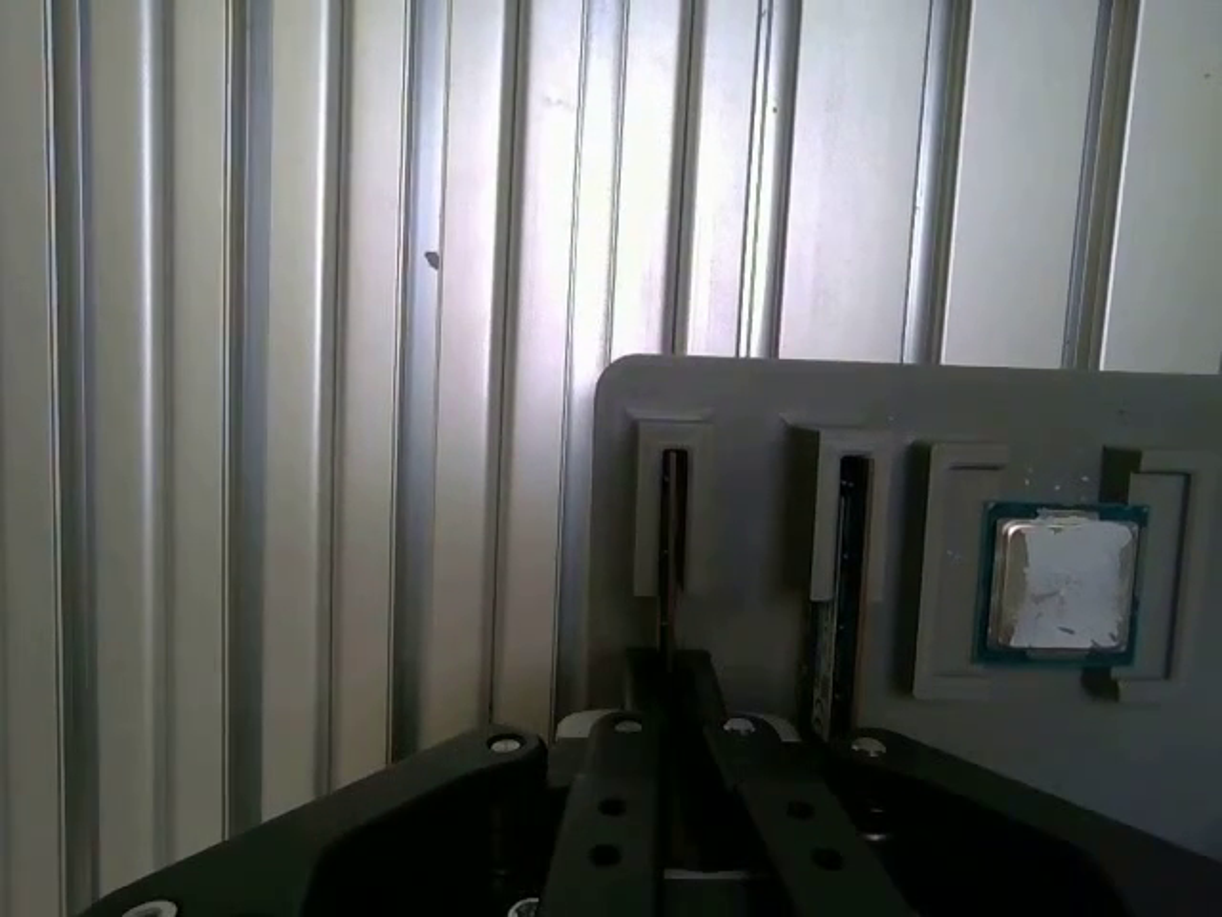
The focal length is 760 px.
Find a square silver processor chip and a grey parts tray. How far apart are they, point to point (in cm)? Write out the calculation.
Square silver processor chip: pixel (1062, 564), depth ≈ 16.4 cm
Grey parts tray: pixel (957, 440), depth ≈ 17.0 cm
Difference across the image ≈ 3.4 cm
Depth difference = 17.0 − 16.4 = 0.6 cm
Straight-line distance = √(difference across the image² + depth difference²) = √(3.4² + 0.6²) = 3.5 cm
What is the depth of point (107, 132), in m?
0.169
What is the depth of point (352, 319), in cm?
17.4
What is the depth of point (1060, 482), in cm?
17.2
